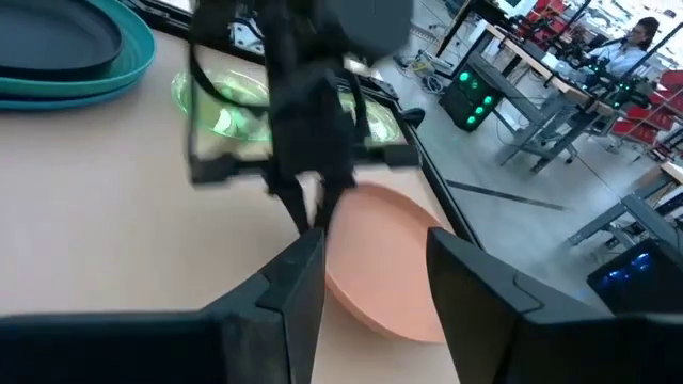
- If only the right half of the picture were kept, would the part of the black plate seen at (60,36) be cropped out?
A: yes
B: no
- A
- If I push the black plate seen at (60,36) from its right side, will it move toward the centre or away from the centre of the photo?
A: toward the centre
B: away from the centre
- B
